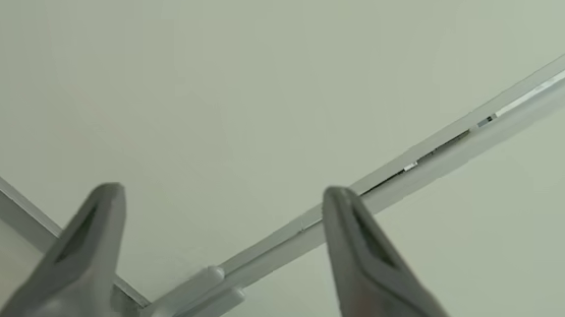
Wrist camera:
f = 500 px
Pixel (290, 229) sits 90 centimeters from the camera.
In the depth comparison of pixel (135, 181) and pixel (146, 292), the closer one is pixel (135, 181).
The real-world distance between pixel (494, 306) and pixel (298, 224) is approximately 48 centimeters.
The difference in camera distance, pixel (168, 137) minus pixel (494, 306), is -31 centimeters.
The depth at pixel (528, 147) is 90 centimeters.
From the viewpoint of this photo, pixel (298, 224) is 90 centimeters away.
